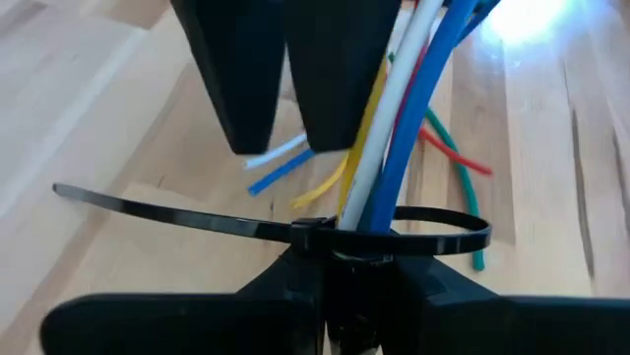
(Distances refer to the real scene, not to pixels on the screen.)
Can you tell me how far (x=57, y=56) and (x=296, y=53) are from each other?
225 millimetres

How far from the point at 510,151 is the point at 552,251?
0.241 ft

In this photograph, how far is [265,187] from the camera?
0.187m

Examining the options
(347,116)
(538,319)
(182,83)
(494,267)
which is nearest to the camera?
(538,319)

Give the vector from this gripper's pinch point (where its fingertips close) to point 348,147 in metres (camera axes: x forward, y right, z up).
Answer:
(-0.028, -0.002, 0.028)

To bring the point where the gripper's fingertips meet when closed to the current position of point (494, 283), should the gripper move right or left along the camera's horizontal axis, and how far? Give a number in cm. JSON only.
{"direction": "right", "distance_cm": 9.1}

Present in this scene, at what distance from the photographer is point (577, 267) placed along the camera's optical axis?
0.629 ft

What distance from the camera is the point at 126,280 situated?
15.4 centimetres

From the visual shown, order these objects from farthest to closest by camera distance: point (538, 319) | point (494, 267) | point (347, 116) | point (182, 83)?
point (182, 83), point (494, 267), point (347, 116), point (538, 319)

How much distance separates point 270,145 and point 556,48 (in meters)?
0.295

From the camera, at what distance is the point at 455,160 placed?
0.216 m

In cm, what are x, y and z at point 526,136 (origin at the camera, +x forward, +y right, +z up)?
(23.8, 15.7, 3.3)

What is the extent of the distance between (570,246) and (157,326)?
0.242 metres

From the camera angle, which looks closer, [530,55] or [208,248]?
[208,248]

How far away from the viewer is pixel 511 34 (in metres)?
0.301

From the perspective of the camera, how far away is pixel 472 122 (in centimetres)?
23.6

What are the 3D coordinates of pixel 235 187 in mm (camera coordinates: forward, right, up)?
(185, -48, -4)

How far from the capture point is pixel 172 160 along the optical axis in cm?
18.7

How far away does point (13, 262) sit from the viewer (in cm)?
15.0

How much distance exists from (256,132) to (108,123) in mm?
140

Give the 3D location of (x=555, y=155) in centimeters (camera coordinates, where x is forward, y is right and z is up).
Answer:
(23.4, 17.6, 1.9)

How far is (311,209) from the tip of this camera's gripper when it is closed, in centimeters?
7.6

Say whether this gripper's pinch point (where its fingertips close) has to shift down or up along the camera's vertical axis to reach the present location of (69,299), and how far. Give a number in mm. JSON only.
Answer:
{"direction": "down", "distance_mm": 36}

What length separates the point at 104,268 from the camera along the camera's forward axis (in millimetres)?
155

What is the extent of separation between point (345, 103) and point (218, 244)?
12.2 centimetres

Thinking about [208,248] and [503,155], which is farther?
[503,155]
